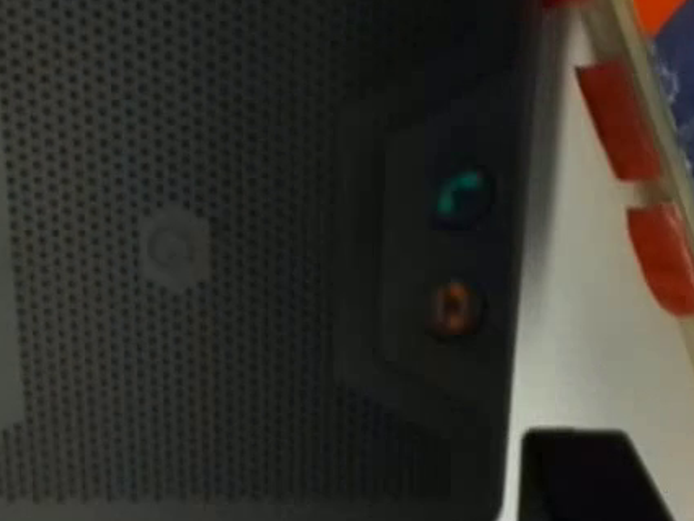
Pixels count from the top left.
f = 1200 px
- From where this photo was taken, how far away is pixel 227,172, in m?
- 0.20 m
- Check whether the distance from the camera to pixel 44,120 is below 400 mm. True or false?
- True
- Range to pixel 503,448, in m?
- 0.22 m
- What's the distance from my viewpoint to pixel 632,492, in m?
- 0.14 m
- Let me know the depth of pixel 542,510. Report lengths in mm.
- 143 mm
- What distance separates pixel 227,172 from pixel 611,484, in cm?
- 9 cm
